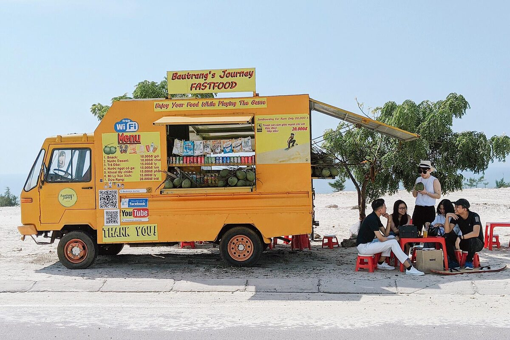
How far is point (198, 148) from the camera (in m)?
9.23
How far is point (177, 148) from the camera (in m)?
9.20
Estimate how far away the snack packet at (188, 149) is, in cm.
921.9
